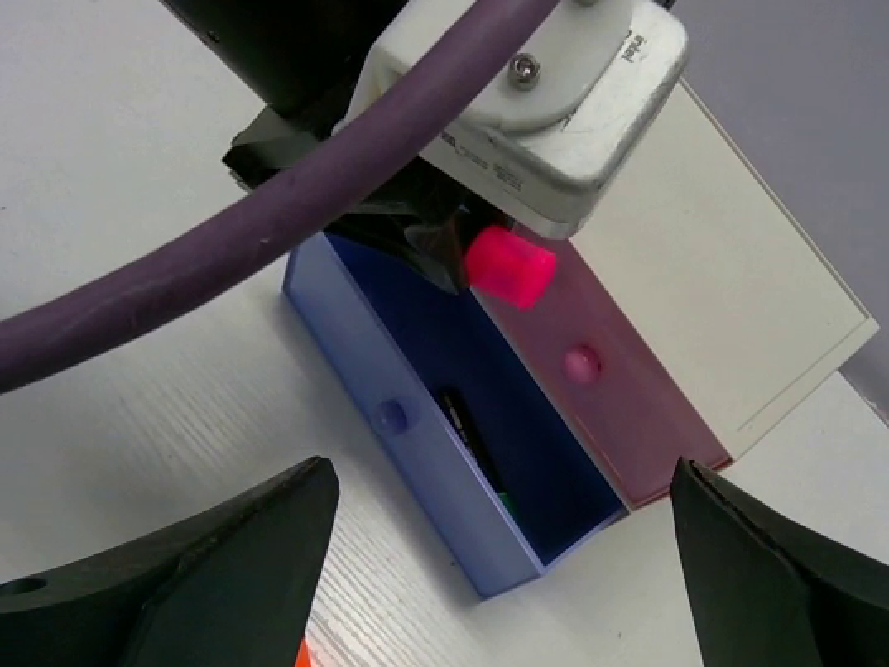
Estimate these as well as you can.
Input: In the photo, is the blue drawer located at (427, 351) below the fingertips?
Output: No.
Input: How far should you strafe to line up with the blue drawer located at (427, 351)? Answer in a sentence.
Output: Seen from the wrist camera, the blue drawer is offset from the fingertips by 0.061 metres left.
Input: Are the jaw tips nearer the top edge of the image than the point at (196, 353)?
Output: No.
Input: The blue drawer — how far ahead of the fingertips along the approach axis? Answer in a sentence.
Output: Only counting the approach direction, the blue drawer is forward of the fingertip plane by 0.210 metres.
